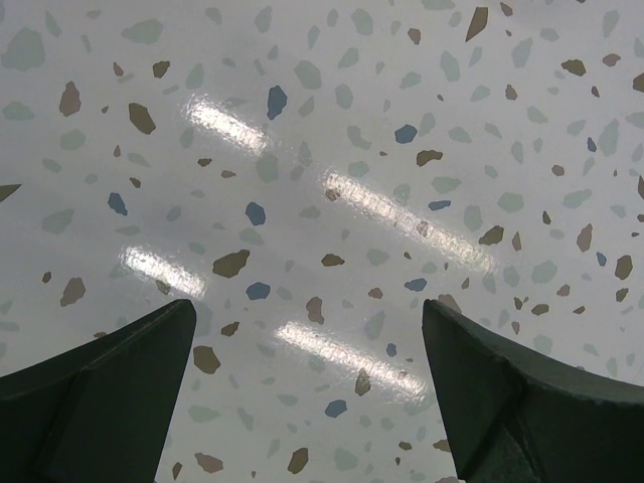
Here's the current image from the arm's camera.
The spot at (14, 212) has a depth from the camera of 23.9 centimetres.
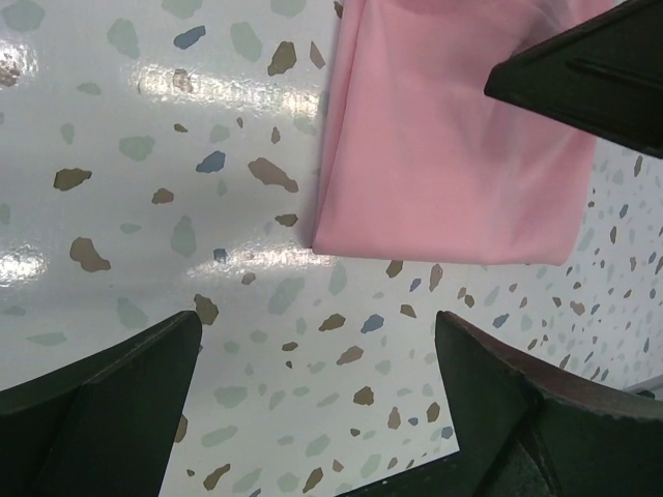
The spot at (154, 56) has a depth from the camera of 18.1 centimetres.
